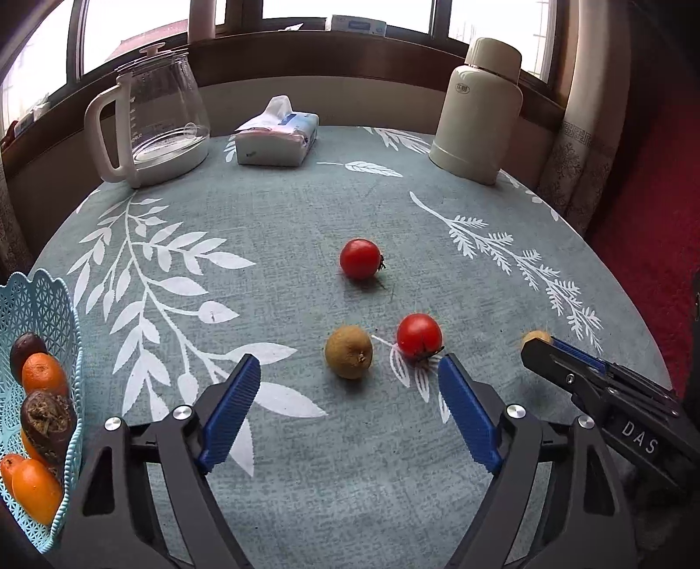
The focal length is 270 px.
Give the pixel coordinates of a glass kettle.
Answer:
[158, 110]

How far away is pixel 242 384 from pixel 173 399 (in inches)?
2.69

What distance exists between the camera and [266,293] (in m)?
0.179

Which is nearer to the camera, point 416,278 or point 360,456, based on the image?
point 360,456

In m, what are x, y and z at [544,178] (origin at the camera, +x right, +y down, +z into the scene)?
(0.721, -0.401, 0.736)

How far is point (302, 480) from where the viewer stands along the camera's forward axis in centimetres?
10.5

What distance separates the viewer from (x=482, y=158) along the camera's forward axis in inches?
13.44

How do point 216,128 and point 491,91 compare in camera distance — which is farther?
point 216,128

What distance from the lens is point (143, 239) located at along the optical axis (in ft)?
0.658

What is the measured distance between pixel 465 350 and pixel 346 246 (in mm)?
110

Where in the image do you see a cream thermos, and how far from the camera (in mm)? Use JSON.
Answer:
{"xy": [477, 110], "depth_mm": 293}

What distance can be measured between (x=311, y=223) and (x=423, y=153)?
12.01 inches

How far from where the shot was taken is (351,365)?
5.24 inches

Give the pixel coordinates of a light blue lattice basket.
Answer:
[40,298]

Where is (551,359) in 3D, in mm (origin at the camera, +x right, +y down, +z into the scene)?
(110, 39, 112)

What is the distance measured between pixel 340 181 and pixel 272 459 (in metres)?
0.273

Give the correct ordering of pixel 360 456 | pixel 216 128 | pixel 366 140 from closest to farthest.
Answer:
pixel 360 456 → pixel 366 140 → pixel 216 128

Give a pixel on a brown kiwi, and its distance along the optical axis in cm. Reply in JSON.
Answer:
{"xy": [349, 352], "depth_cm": 13.4}

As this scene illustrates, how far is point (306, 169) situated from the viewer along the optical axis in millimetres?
308

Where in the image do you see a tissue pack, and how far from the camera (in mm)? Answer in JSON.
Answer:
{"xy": [278, 136], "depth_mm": 288}

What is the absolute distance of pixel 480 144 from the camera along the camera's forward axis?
0.328m

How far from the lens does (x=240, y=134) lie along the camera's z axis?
0.940ft
